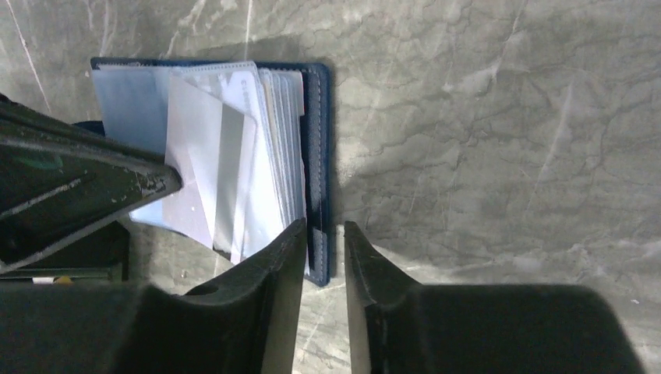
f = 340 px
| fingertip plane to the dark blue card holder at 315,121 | 0.027m |
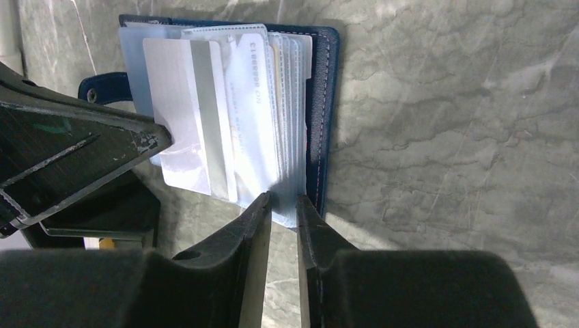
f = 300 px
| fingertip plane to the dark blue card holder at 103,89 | 0.071m |
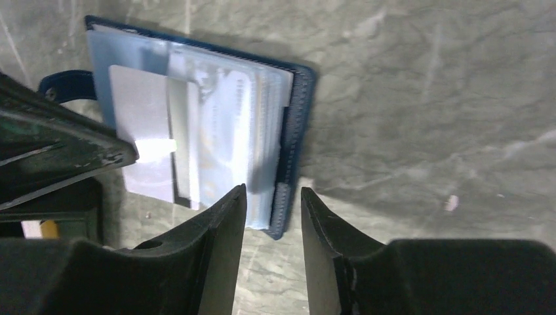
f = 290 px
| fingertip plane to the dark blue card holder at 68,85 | 0.076m |
